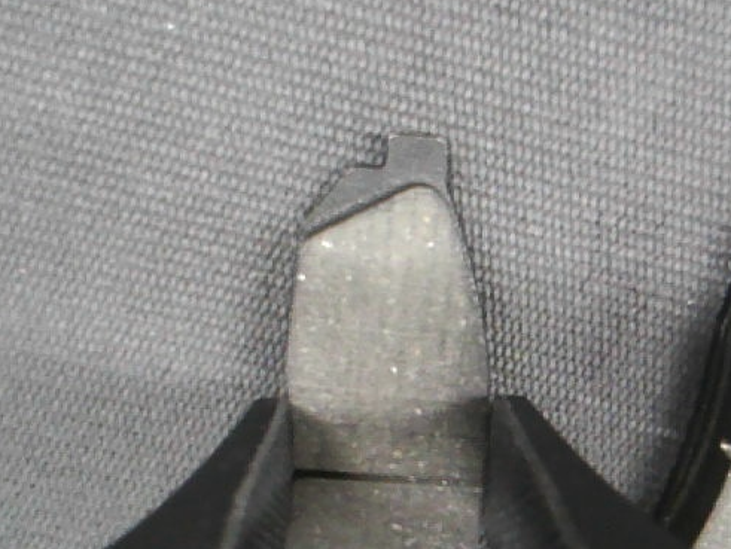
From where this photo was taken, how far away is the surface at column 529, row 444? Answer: 9.9 centimeters.
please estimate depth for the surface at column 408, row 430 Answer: 11.8 centimeters.
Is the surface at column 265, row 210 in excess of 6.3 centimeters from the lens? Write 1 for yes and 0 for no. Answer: 1
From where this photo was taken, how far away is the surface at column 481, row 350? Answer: 11.6 centimeters.
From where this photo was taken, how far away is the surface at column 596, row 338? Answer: 13.6 centimeters.
